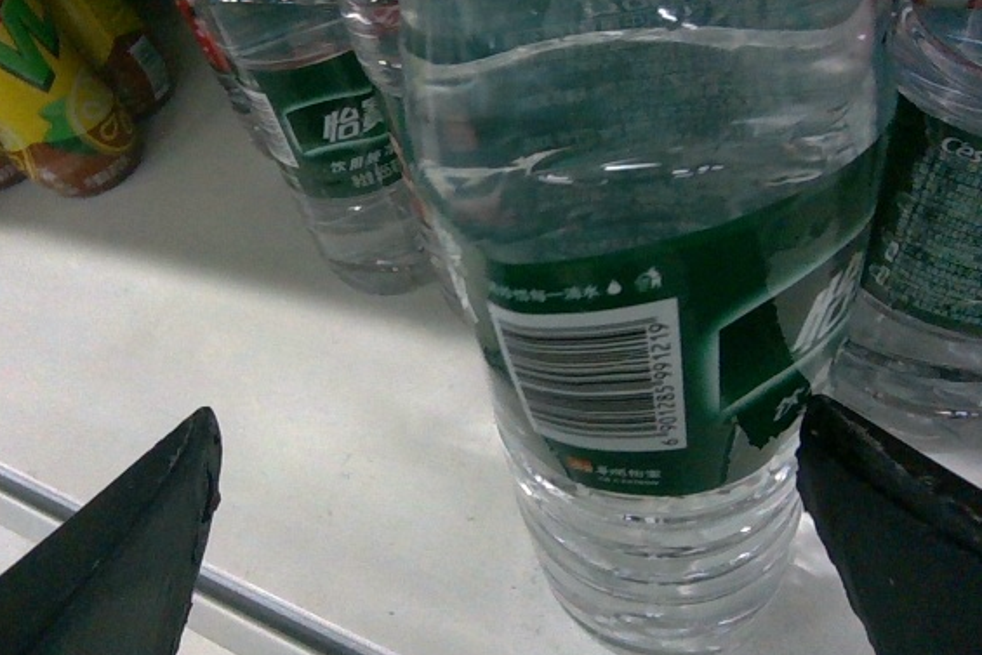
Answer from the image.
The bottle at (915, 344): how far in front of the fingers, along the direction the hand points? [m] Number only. 0.066
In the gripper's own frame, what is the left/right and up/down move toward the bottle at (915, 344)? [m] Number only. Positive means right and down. [0.110, 0.033]
